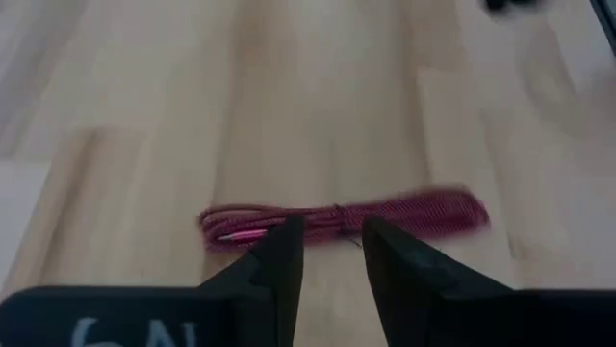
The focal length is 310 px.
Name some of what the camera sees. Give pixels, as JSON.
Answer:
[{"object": "cable", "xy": [342, 217]}]

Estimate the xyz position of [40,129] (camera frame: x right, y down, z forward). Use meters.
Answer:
(-0.160, -0.028, 0.183)

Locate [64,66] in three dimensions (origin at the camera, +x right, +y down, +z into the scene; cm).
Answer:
(-16.2, -7.3, 20.3)

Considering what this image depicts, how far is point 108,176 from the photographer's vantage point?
179mm

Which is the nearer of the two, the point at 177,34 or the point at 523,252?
the point at 523,252

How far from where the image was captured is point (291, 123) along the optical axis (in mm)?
210

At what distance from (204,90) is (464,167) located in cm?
18.7

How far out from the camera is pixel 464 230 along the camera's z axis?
19.2 centimetres

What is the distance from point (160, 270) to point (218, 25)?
0.588ft

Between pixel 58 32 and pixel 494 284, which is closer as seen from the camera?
pixel 494 284

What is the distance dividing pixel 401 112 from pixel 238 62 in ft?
0.407

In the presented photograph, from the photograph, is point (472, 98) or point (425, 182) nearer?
point (425, 182)

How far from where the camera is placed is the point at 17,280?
152 mm

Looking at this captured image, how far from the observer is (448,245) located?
19.3 cm

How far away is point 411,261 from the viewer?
0.232 feet

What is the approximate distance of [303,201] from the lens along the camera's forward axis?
0.623ft

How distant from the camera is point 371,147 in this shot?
0.695ft

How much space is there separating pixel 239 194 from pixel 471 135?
172 mm
